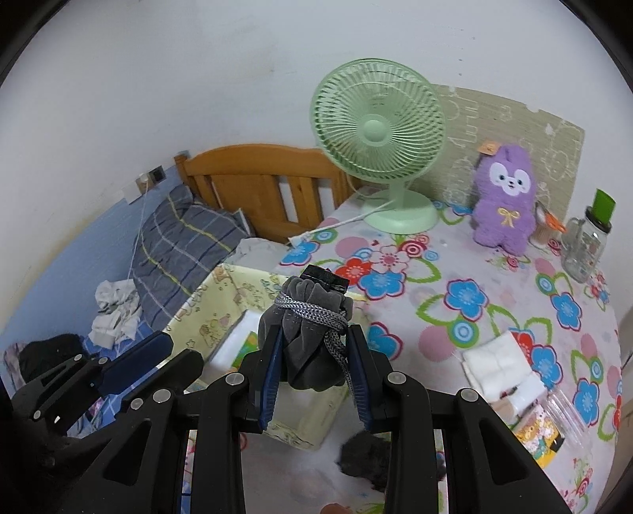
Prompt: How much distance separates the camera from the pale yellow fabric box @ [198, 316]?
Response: 10.9 inches

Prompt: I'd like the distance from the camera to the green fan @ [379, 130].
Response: 11.6 inches

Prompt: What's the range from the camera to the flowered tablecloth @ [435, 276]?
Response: 14.1 inches

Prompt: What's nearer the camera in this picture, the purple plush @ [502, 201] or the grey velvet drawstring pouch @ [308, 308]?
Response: the grey velvet drawstring pouch

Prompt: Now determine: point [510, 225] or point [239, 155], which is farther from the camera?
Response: point [239, 155]

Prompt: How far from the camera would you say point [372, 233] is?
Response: 18.4 inches

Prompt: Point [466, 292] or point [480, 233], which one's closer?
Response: point [466, 292]

